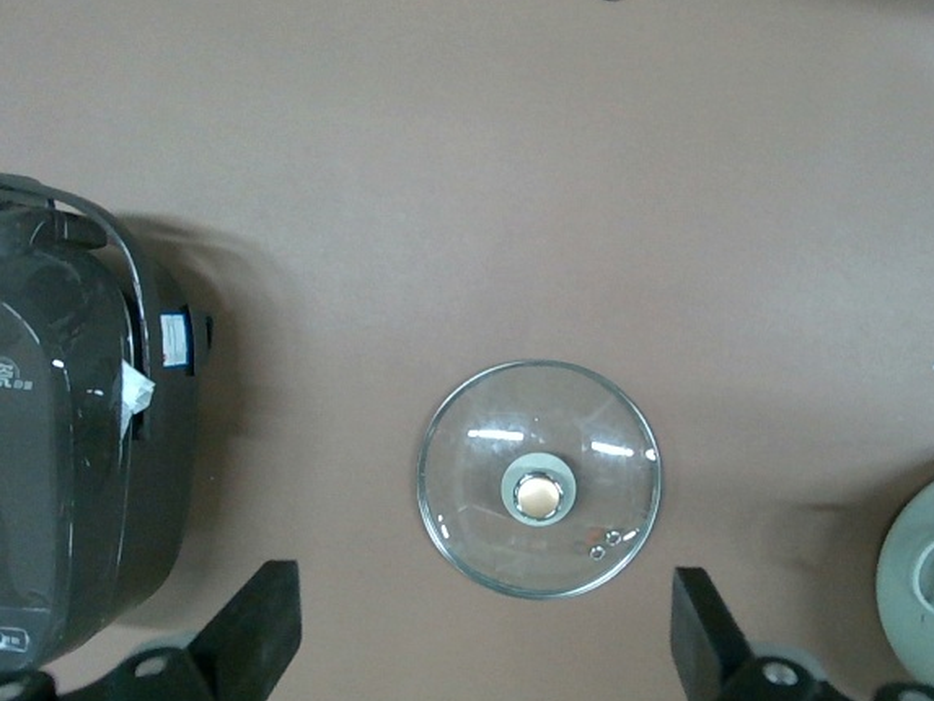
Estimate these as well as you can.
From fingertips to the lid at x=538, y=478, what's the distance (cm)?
41.4
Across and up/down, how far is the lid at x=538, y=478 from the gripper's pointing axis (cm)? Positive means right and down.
(2.0, 7.9)
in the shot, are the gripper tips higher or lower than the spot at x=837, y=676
higher
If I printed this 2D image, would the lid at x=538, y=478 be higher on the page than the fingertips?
yes
